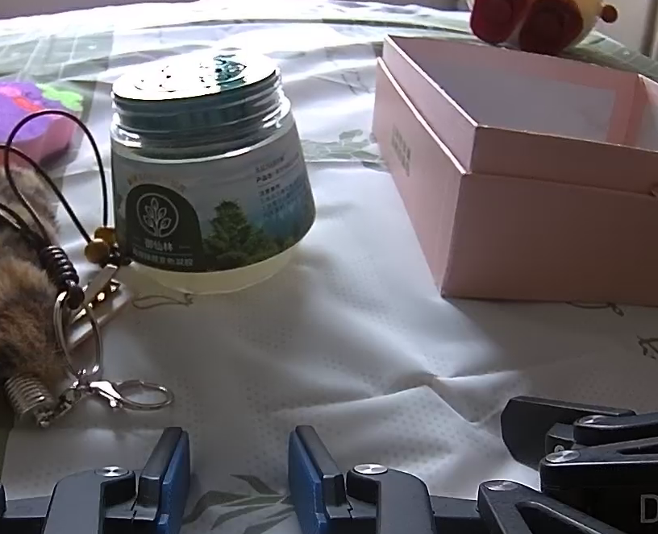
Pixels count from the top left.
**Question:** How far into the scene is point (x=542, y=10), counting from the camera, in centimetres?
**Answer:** Approximately 75.8 cm.

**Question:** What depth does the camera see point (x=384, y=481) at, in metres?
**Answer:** Depth: 0.101 m.

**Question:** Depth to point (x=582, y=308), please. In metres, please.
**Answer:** Approximately 0.233 m.

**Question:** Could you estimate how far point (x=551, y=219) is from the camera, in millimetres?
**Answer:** Roughly 216 mm from the viewpoint.

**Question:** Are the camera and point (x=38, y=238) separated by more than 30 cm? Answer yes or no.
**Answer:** No

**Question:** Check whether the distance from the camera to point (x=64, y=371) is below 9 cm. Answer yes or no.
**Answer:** No

